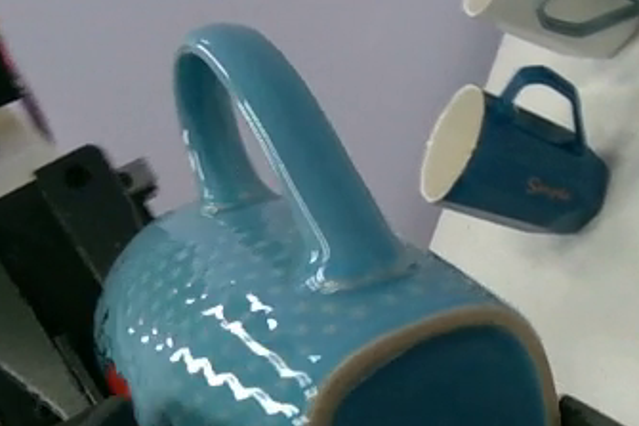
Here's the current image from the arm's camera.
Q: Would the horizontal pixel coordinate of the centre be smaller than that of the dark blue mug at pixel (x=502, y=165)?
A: Yes
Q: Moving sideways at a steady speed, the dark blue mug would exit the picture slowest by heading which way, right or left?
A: Left
